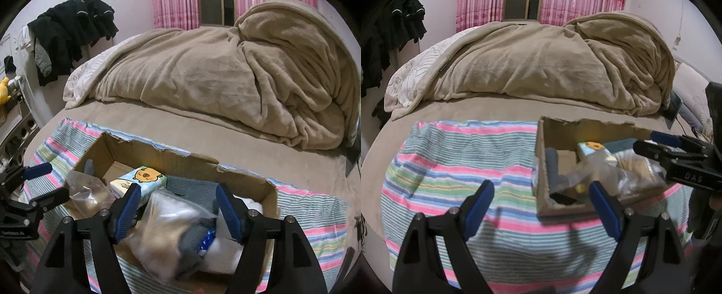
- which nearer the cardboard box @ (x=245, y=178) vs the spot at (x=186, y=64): the cardboard box @ (x=245, y=178)
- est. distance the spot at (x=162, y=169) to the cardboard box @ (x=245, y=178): 111 mm
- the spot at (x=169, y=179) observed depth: 188 mm
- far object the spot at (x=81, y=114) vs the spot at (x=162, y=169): the spot at (x=81, y=114)
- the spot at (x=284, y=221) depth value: 61 mm
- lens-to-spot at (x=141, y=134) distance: 328 mm
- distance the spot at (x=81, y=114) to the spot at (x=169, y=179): 468 mm
